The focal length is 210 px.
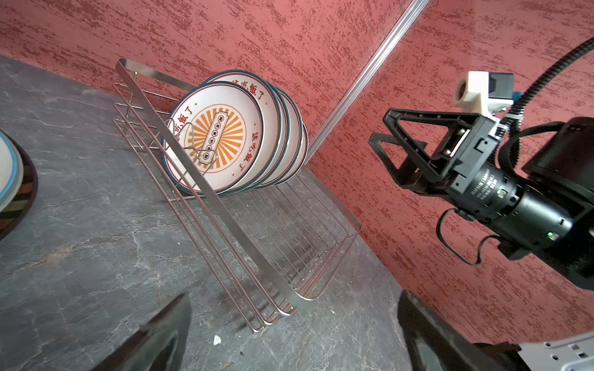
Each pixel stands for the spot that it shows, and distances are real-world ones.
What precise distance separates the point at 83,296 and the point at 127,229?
78 millimetres

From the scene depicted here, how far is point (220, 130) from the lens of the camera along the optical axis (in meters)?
0.345

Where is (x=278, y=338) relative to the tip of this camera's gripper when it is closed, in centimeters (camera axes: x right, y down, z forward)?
(-2.1, 13.7, 17.8)

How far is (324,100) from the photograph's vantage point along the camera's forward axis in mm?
830

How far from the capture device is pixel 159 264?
0.244 metres

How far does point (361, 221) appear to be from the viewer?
817 mm

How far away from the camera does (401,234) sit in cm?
73.0

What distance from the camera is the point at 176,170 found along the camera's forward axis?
310 millimetres

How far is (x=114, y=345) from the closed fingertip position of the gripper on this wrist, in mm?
186

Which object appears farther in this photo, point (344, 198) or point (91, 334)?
point (344, 198)

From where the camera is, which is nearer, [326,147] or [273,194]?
[273,194]

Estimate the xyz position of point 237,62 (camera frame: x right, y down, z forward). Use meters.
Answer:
(-0.149, -0.295, 0.539)

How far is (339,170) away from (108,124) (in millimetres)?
743

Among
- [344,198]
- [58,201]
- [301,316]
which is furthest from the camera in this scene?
[344,198]

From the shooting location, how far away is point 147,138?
0.391 meters

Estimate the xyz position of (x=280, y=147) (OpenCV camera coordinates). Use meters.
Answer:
(-0.023, -0.055, 0.336)

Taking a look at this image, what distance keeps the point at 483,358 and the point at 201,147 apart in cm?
36.8

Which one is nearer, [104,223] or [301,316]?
[104,223]

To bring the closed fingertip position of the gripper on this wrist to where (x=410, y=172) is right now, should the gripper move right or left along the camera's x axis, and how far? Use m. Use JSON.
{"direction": "right", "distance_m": 0.165}

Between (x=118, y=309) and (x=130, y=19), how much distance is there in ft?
1.508

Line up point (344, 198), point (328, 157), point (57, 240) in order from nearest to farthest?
point (57, 240), point (344, 198), point (328, 157)

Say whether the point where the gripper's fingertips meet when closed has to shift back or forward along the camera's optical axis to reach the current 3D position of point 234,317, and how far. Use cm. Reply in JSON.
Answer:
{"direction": "forward", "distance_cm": 16.1}

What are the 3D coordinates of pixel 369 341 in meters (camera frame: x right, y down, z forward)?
(0.135, 0.266, 0.376)

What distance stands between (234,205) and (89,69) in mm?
370

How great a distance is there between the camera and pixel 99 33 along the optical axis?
1.234 ft

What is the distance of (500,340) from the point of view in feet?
1.857

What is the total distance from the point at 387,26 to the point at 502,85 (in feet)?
2.288
